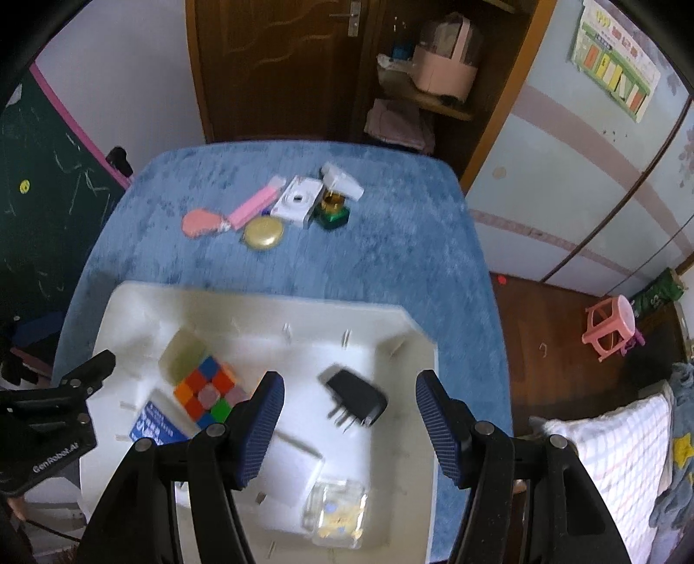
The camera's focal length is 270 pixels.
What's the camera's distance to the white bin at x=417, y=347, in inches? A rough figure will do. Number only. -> 9
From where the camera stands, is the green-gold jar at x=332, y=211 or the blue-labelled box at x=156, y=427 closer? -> blue-labelled box
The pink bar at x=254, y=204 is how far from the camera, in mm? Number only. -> 327
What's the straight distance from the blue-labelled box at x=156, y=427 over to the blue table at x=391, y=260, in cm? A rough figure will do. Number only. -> 32
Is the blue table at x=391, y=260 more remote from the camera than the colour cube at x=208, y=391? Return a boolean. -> True
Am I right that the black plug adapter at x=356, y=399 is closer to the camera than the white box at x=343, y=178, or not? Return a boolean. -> True
